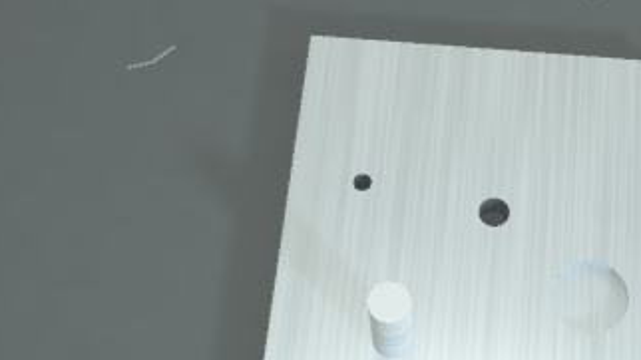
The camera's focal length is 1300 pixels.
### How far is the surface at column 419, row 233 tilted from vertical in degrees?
About 90°

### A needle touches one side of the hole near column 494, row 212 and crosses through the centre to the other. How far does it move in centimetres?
About 0.8cm

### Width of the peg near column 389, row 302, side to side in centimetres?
About 0.9cm

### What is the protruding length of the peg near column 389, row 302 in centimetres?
About 2.5cm

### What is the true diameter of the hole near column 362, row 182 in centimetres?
About 0.5cm

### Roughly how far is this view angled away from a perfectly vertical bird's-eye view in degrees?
About 25°

